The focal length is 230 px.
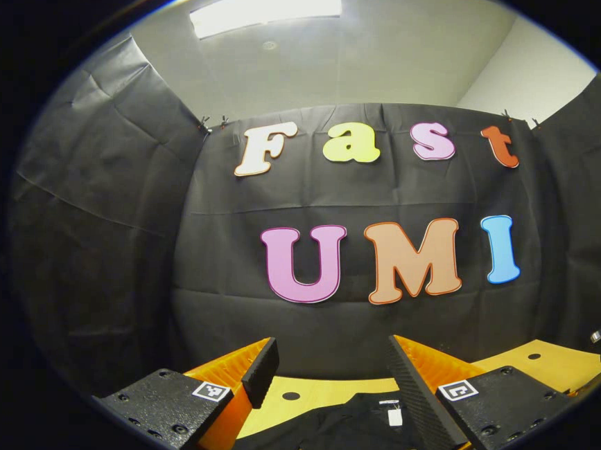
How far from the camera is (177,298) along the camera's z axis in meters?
0.779

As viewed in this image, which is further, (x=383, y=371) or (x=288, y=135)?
(x=288, y=135)

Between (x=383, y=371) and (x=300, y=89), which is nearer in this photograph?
(x=383, y=371)

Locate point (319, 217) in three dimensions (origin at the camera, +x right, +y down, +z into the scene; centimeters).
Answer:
(6.5, -3.2, 76.7)

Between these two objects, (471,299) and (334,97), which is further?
(334,97)

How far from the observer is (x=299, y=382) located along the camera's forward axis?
0.553 metres

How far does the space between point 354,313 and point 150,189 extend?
0.909 m

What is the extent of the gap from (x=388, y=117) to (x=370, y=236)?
642 mm

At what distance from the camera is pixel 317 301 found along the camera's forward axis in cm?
67.0

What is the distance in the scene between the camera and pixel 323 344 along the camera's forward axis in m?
0.619

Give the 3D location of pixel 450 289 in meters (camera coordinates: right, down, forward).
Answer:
(0.475, 0.234, 0.555)

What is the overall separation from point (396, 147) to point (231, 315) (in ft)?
3.160

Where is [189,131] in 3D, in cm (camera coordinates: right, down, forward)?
(-59.2, -54.1, 94.1)

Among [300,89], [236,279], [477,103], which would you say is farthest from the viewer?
[300,89]

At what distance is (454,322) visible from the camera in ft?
1.708

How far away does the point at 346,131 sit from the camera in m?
0.874

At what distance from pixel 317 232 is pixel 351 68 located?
5.781 ft

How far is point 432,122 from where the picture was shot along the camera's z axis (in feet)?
2.438

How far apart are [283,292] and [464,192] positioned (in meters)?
0.747

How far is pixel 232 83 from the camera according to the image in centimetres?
168.6

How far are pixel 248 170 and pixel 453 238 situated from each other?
878mm

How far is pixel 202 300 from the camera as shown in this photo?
0.760m

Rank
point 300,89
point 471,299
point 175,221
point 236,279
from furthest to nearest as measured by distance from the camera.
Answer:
point 300,89
point 175,221
point 236,279
point 471,299
